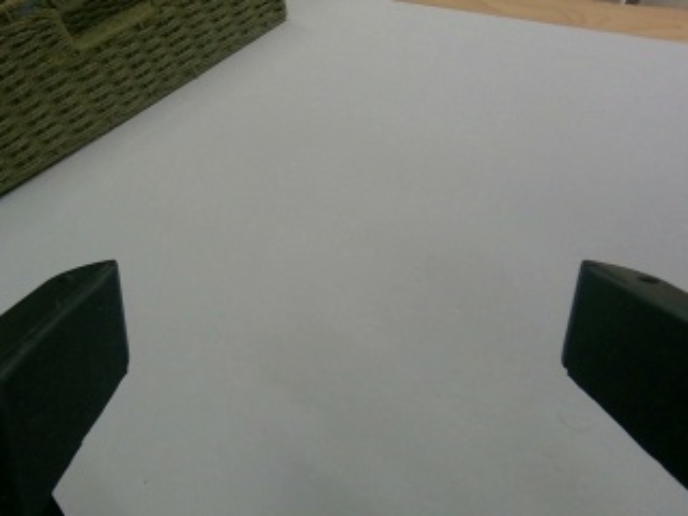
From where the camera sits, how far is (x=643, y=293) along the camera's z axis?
0.081 m

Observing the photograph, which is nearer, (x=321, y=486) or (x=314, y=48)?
(x=321, y=486)

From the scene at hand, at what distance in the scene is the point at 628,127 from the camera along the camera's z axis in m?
0.323

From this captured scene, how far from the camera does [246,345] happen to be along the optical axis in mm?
251

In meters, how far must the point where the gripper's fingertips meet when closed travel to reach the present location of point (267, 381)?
0.141

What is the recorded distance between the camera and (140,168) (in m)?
0.369

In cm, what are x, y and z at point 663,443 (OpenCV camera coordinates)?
(5.0, 2.9, 7.8)

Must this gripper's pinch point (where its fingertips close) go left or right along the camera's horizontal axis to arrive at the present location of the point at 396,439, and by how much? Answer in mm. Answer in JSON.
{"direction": "right", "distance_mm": 25}

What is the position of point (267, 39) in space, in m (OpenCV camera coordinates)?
(-0.081, -0.231, 0.487)

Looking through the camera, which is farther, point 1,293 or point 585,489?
point 1,293

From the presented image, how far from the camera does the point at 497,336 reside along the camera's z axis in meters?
0.238

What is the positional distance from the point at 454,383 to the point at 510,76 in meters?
0.269

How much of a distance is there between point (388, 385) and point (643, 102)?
0.894 feet

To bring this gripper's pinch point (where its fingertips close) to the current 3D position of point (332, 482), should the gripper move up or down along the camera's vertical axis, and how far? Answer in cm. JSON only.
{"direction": "down", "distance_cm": 9.1}

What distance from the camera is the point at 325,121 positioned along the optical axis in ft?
1.239

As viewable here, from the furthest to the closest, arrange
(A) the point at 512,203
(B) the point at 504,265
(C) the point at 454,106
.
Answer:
1. (C) the point at 454,106
2. (A) the point at 512,203
3. (B) the point at 504,265

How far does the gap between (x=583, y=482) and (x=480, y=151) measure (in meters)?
0.211

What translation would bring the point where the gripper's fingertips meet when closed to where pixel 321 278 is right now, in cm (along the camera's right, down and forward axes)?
(-1.2, 0.6, 16.3)

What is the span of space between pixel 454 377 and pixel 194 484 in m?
0.130

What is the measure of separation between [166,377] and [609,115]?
33.2 cm

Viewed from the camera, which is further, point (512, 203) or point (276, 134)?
point (276, 134)

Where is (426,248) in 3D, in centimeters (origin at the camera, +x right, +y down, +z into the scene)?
(4.8, -0.6, 28.0)

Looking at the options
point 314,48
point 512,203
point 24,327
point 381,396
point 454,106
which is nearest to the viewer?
point 24,327

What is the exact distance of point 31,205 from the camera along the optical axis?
0.356 metres

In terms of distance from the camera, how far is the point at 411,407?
22.0 cm

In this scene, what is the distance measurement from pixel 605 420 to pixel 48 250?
0.350 meters

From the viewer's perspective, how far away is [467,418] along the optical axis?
0.703ft
